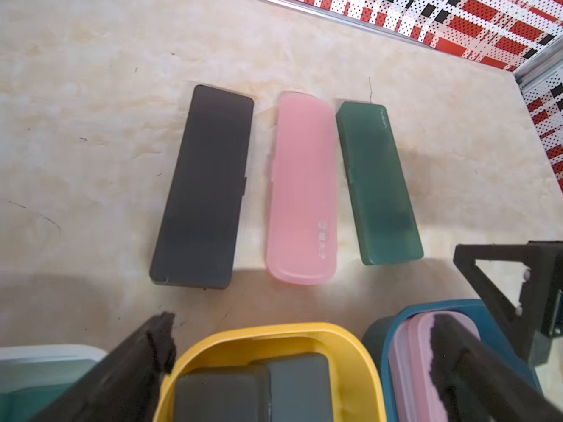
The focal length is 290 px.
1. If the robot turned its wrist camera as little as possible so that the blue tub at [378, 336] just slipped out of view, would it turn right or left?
left
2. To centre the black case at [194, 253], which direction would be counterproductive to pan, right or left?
right
